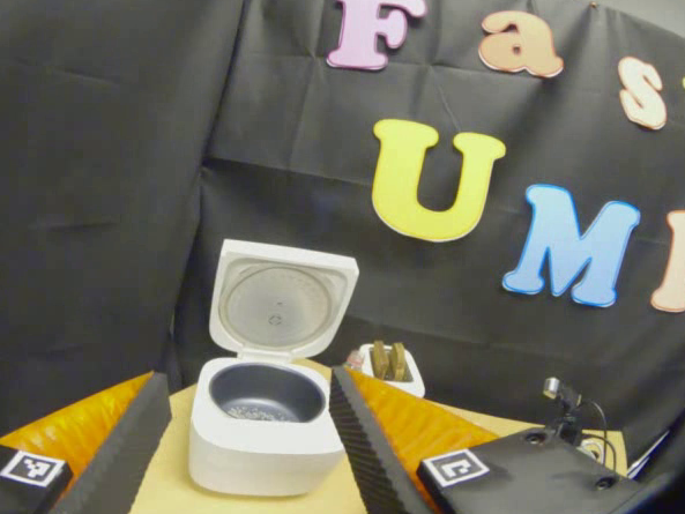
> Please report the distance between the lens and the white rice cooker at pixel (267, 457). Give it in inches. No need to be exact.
18 inches from the camera.
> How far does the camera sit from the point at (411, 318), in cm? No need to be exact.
That's 100 centimeters.
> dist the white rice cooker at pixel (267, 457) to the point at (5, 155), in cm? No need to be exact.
They're about 78 centimeters apart.
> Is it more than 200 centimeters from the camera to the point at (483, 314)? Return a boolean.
False
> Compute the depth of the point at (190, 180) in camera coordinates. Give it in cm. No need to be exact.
Around 104 centimeters.
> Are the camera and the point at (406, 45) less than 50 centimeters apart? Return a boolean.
False
